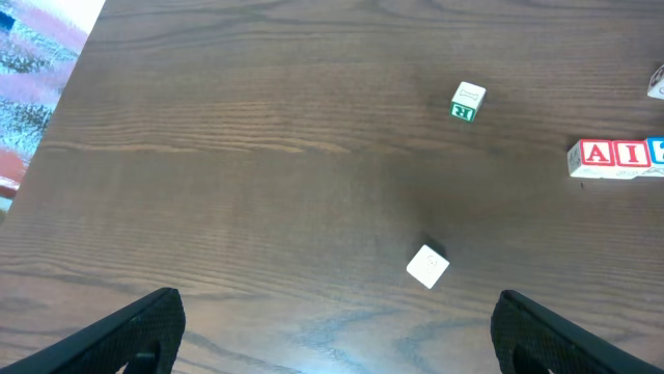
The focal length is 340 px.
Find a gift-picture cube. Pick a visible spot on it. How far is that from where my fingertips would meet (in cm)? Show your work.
Where the fingertips would meet: pixel (331, 306), depth ≈ 9.5 cm
Gift-picture cube: pixel (591, 159), depth ≈ 33.6 cm
Ahead = object depth - fingertip depth = 33.6 - 9.5 = 24.1 cm
Right of the fingertips ≈ 25.9 cm
Down from the fingertips ≈ -6.2 cm
Total distance = √(ahead² + right² + down²) = √(24.1² + 25.9² + (-6.2)²) = 35.9 cm
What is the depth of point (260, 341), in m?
0.36
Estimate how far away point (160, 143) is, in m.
0.49
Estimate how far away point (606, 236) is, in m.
0.34
